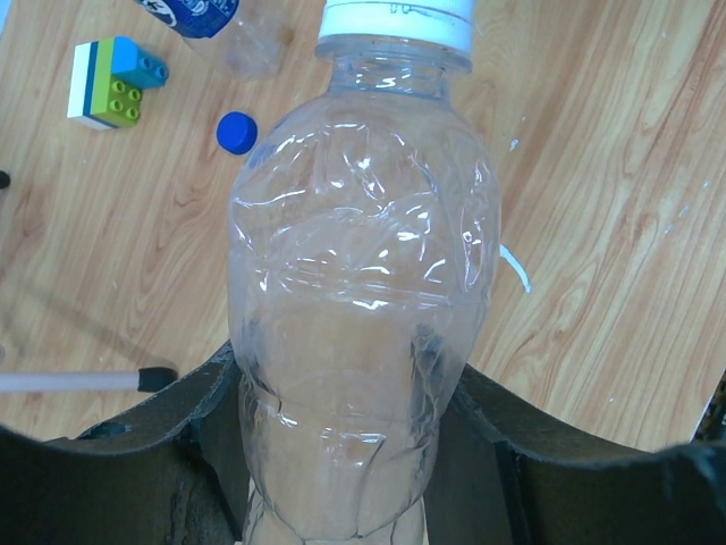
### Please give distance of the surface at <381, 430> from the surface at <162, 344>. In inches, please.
13.4 inches

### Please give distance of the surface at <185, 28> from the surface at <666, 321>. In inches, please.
12.5 inches

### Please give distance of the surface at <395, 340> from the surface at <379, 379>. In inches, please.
0.3 inches

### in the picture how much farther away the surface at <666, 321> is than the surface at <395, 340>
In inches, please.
6.6 inches

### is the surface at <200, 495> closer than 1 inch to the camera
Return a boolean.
false

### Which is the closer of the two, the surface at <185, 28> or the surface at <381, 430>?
the surface at <381, 430>

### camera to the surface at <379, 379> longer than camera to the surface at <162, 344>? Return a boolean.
false

